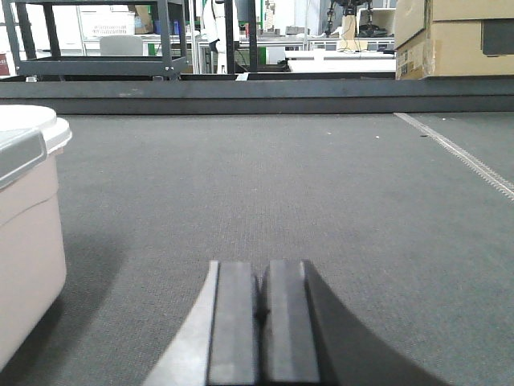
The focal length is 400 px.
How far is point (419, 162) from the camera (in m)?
0.640
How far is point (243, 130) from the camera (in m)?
0.855
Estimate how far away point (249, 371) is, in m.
0.072
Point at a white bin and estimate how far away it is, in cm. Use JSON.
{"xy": [33, 134], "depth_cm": 26.2}
